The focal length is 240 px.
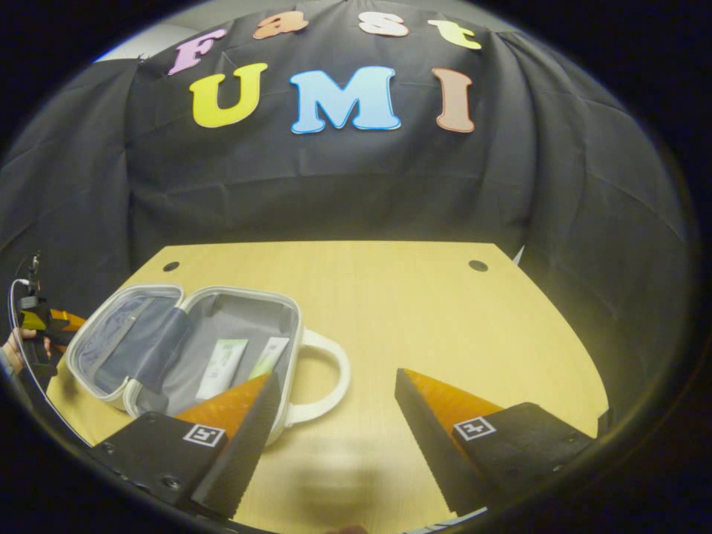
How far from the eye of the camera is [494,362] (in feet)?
1.022

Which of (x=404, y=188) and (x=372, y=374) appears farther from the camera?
(x=404, y=188)

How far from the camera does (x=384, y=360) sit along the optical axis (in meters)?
0.329

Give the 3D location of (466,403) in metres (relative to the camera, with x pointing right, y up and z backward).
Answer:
(0.057, -0.076, -0.091)

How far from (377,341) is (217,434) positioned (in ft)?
1.063

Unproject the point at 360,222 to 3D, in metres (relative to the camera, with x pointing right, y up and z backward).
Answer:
(0.015, 0.169, -0.793)

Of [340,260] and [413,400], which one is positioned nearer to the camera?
[413,400]

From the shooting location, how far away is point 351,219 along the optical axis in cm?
78.6

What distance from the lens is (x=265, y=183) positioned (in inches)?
27.90

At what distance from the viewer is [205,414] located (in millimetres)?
73

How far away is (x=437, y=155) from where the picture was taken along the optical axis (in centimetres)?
67.0

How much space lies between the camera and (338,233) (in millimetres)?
811

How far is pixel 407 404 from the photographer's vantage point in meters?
0.114

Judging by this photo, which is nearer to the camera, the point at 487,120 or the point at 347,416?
the point at 347,416

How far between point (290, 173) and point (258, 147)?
0.158 metres

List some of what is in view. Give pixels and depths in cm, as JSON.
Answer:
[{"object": "small white suitcase", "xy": [285, 311], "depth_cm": 34.5}, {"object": "wooden table", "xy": [421, 311], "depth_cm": 42.4}]

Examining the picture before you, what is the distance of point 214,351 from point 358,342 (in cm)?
22.7

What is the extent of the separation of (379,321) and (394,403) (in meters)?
0.171
